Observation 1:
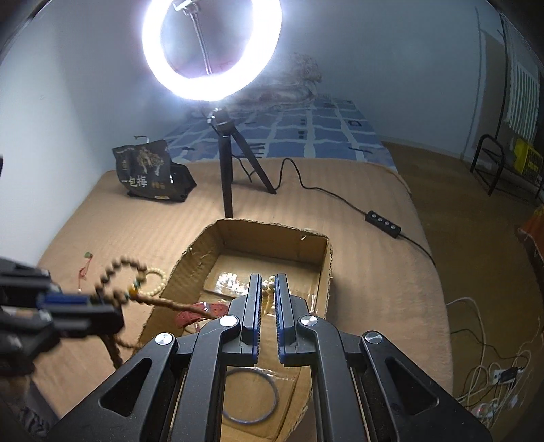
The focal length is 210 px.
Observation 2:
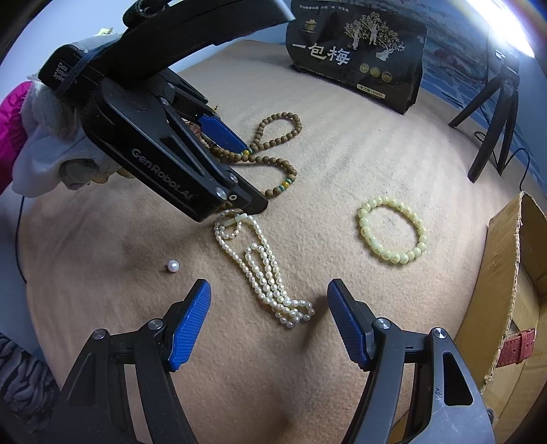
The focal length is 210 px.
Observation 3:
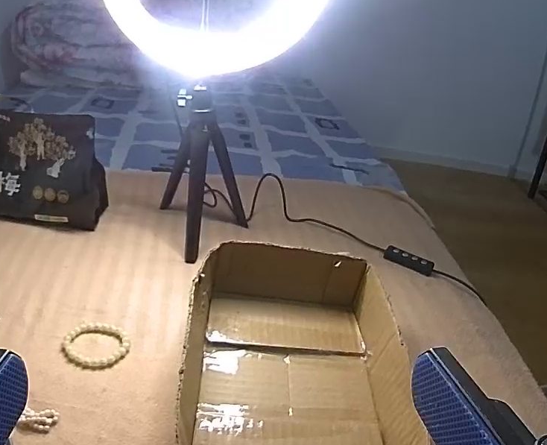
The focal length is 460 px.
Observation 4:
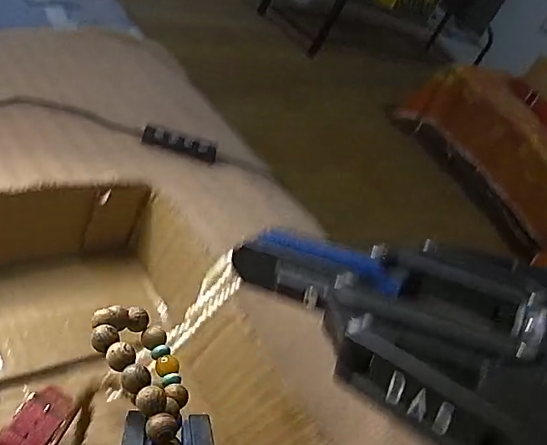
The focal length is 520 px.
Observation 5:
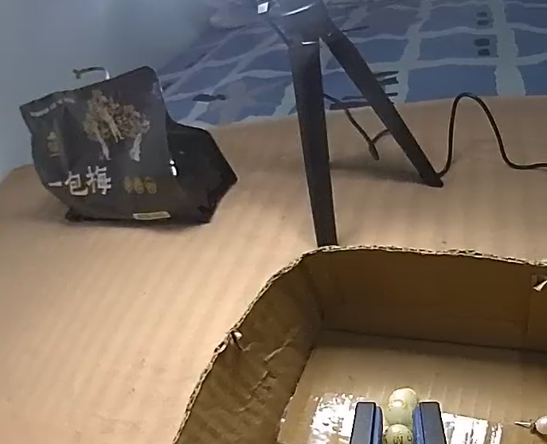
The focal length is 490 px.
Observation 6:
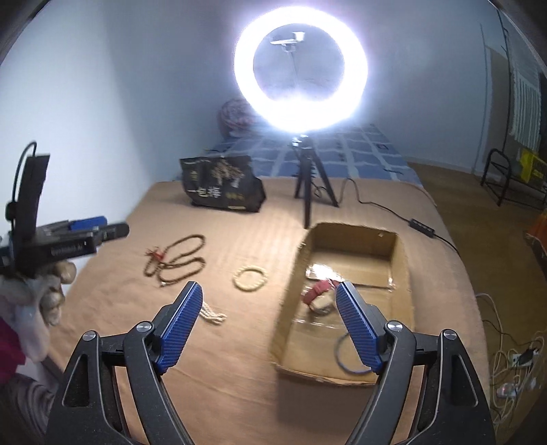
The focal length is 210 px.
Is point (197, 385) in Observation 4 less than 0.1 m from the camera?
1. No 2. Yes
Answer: 1
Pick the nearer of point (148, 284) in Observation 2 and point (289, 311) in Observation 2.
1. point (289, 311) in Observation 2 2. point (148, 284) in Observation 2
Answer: 1
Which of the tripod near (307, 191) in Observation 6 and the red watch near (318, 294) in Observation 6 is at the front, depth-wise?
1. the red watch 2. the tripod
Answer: 1
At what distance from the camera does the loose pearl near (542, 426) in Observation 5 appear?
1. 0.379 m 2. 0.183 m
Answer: 2
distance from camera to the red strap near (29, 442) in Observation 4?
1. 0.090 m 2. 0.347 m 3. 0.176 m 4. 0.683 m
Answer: 3
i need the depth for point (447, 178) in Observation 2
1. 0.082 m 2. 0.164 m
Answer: 2
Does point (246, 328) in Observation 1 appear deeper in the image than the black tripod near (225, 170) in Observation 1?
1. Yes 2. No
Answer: 2
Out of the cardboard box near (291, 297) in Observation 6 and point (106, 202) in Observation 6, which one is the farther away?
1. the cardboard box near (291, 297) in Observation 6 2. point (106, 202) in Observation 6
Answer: 2
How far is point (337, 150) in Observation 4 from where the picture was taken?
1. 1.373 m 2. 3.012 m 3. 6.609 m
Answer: 1
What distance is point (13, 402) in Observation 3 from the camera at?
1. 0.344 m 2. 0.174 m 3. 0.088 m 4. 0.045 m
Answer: 3
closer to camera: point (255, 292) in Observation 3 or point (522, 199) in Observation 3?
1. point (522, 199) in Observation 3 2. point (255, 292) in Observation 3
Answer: 2
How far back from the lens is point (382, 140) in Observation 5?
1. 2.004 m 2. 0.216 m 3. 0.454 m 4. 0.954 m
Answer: 3
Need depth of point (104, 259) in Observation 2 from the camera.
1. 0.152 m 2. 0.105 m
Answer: 1
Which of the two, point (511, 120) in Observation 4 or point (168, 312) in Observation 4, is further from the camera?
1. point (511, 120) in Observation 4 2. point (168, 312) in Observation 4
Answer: 1
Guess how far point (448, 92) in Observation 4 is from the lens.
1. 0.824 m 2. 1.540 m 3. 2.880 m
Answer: 2
